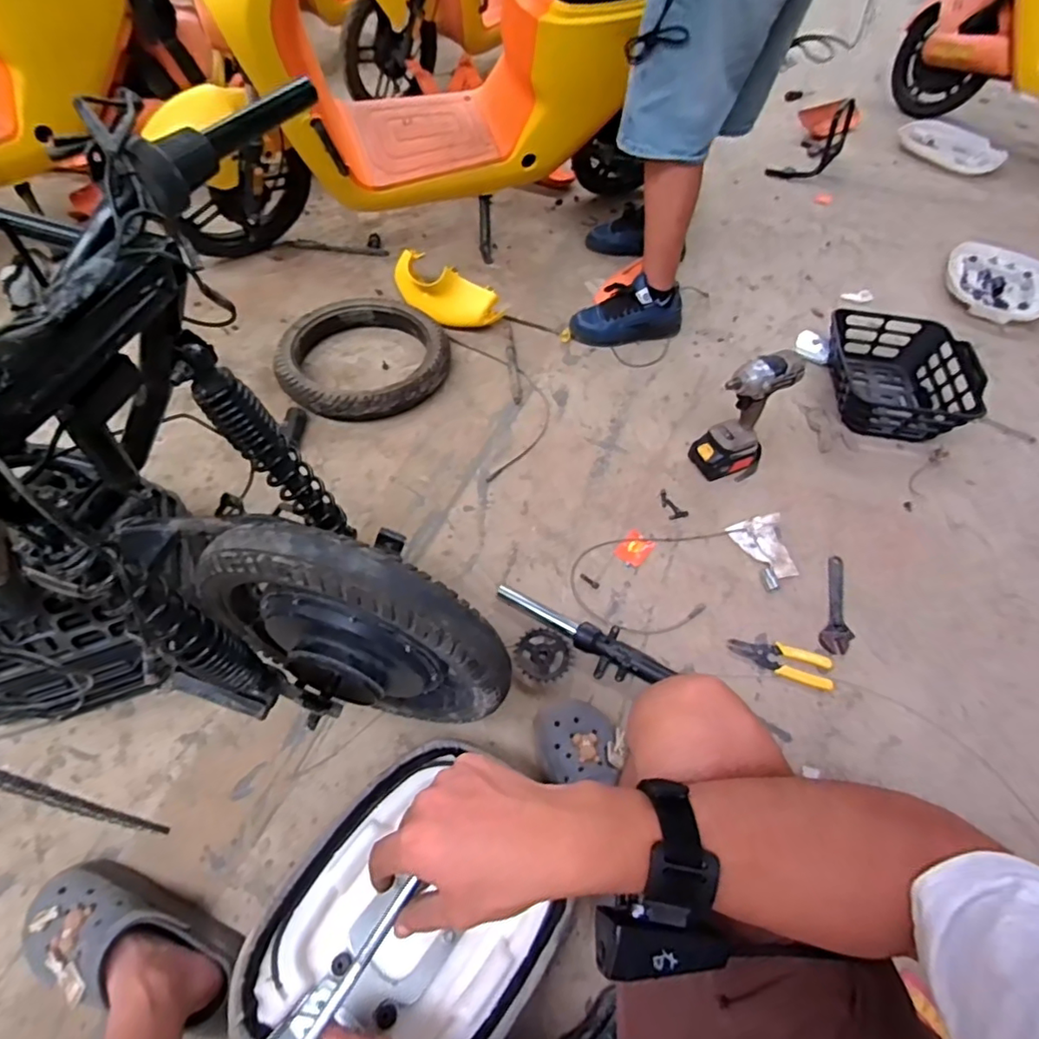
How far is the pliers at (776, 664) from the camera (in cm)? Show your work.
Edges: (728, 647), (833, 680)
Actual size across the line of sight ~ 17.7 cm
Size in pixels = sqrt((833 - 728)**2 + (680 - 647)**2) = 110 px
Focal length ~ 570 px
Distance = focal length * actual size / size in pixels = 570 * 17.7 / 110 = 91.7 cm
